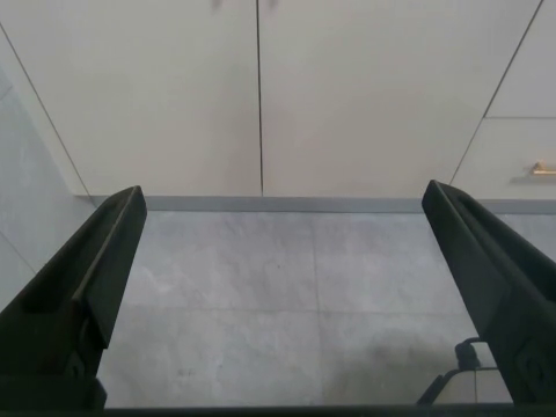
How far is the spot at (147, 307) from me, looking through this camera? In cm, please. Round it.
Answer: 81 centimeters.
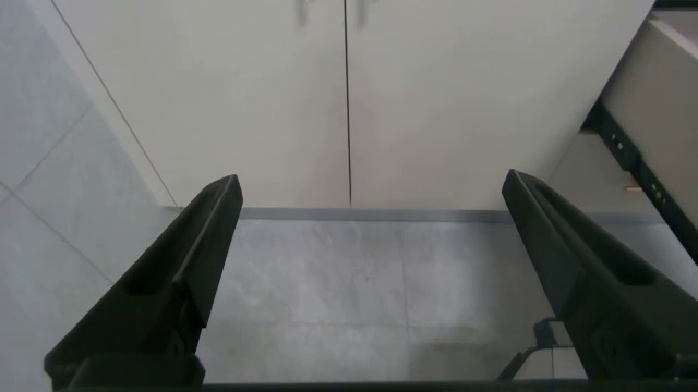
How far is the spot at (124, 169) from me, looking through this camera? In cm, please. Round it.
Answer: 70 centimeters.
